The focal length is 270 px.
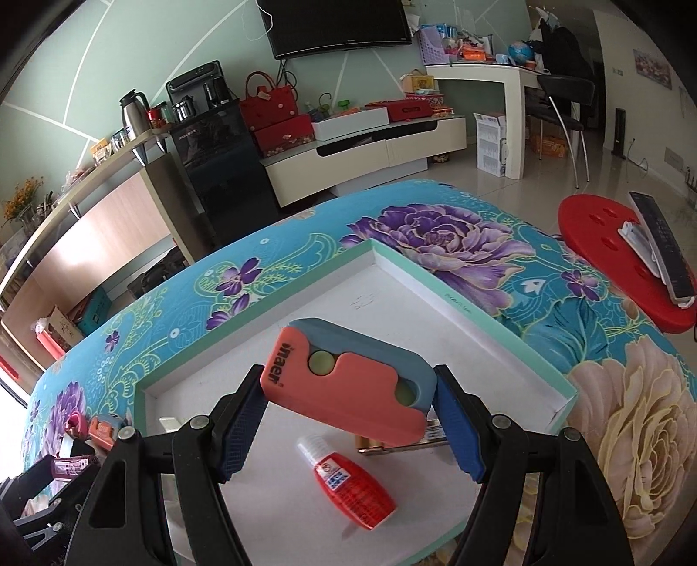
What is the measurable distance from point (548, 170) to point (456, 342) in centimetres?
205.6

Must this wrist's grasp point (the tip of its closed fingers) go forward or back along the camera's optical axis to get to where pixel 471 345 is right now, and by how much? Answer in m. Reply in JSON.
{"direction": "forward", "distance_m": 0.058}

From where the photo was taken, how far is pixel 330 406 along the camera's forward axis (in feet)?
0.309

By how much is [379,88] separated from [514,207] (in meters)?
1.144

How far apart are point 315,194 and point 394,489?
1498 mm

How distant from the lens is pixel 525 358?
0.147 m

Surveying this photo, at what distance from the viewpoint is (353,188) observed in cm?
139.1

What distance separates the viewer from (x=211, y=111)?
78.4 cm

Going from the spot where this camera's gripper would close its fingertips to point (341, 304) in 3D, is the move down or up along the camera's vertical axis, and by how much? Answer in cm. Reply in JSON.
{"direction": "up", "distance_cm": 3.2}

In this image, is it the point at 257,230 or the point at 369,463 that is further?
the point at 257,230

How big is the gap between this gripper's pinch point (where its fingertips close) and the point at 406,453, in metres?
0.072

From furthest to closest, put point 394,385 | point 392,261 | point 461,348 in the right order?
point 392,261, point 461,348, point 394,385

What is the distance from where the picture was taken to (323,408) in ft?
0.308

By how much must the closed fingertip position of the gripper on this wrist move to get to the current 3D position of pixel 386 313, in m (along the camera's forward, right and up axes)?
(0.101, 0.033, 0.024)

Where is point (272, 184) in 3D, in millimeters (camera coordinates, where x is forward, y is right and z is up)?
(1144, -355, 544)

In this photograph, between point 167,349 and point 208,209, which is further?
point 208,209

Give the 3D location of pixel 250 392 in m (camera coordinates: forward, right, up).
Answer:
(0.092, -0.036, -0.035)

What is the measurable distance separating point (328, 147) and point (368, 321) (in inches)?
48.00

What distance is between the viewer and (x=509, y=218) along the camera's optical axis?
29.0cm

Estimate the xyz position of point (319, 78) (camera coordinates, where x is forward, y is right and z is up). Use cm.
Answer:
(116.7, -16.0, 130.1)

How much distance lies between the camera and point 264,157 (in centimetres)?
119.4

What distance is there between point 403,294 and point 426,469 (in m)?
0.153

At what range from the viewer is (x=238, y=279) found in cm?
31.5

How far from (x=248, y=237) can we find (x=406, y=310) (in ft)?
0.898

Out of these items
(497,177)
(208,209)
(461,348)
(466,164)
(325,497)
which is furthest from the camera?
(466,164)

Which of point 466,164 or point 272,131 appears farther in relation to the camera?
point 466,164

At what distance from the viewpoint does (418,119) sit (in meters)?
1.294
